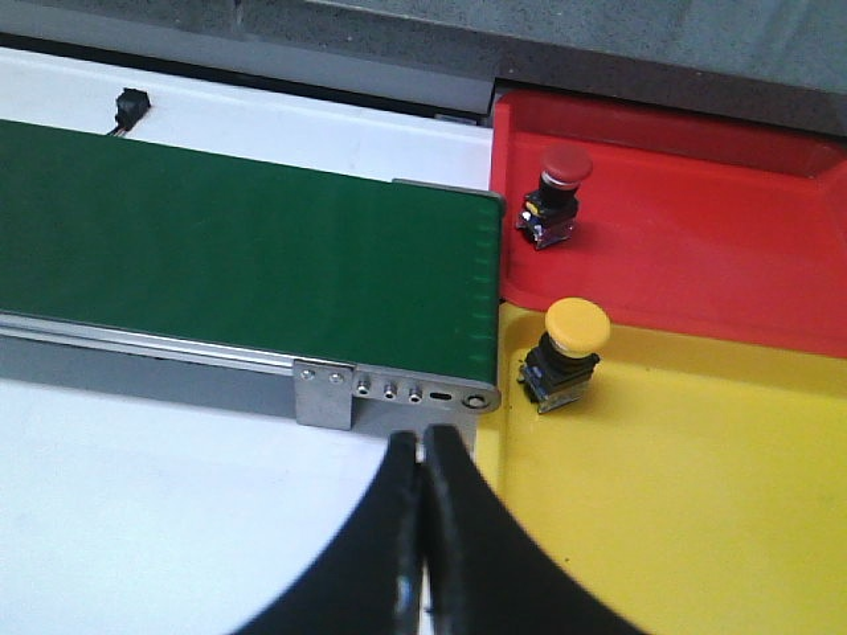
[request] In photo terms, if a rope tied to the yellow button at (577,324) is pulled rightwards, does the yellow button at (577,324) move away from the centre or toward the centre?
[reply] Away from the centre.
[request] Using the usual image convention with the origin at the top-left corner, which has a greater row index: the yellow button at (577,324) or the red button at (565,162)?
[reply] The yellow button.
